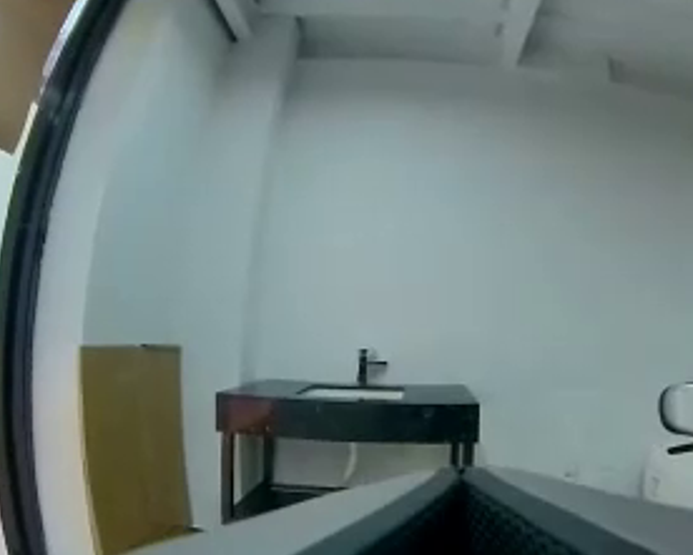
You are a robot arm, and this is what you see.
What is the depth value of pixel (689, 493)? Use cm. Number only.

110.0

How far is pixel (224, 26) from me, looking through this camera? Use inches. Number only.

82.2

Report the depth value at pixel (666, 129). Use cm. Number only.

180.2

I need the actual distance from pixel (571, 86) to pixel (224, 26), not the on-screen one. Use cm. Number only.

217.3

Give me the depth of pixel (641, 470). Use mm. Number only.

1561

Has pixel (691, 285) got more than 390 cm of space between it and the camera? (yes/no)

No

